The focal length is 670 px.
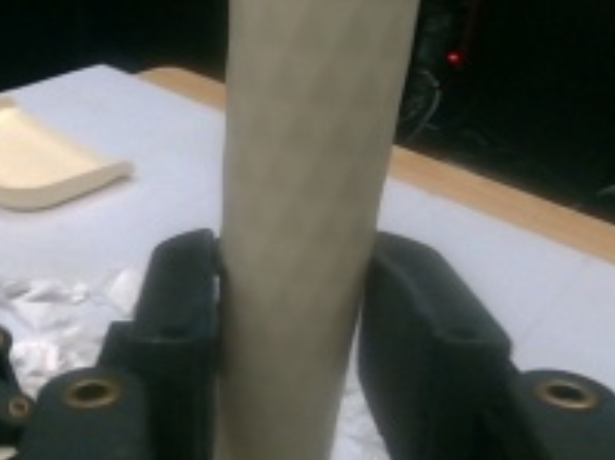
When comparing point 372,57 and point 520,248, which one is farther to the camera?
point 520,248

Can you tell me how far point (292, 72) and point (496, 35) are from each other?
203.1 cm

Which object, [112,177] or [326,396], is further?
[112,177]

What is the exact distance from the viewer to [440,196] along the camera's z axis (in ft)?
1.736

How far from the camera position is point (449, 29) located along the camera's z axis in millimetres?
2049

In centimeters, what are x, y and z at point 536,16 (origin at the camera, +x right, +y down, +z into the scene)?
(58.9, -55.3, 185.3)

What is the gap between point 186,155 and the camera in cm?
54.5

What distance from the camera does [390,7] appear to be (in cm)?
7.7

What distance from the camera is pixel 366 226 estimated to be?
8.9cm

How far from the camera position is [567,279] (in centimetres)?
44.8

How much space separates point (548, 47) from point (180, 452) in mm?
1934

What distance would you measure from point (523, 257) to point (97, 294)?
279mm

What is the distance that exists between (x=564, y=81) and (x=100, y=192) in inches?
63.15

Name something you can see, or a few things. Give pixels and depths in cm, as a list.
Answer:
- brush handle (310, 208): 8.4 cm

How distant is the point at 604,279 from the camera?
45.3cm

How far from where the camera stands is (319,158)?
0.082 meters

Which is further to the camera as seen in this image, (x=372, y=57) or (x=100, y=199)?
(x=100, y=199)

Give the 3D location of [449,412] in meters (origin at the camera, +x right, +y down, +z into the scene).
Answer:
(0.016, 0.020, 0.076)
